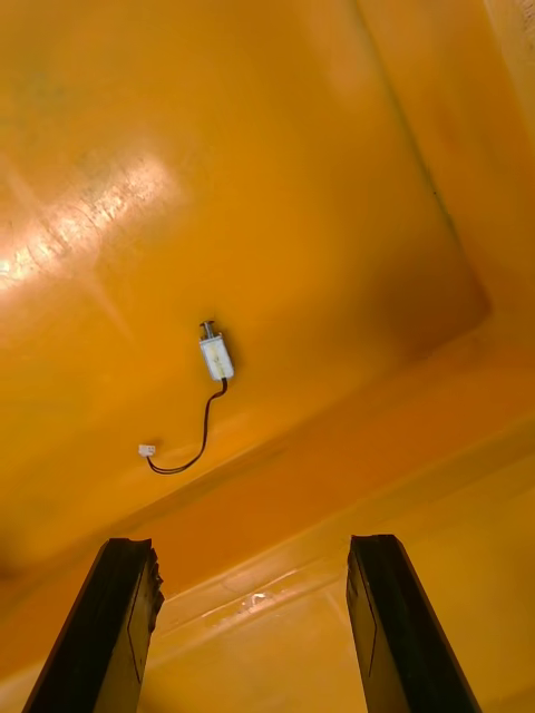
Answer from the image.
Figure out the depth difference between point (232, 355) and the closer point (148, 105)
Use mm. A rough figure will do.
36
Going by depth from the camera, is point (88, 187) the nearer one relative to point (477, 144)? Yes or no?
No
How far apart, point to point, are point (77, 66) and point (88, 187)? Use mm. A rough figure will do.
45
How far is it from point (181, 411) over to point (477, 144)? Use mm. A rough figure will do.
167
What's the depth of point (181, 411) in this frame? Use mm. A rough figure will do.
219
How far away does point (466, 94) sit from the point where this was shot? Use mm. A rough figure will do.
136
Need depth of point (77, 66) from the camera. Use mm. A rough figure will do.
169
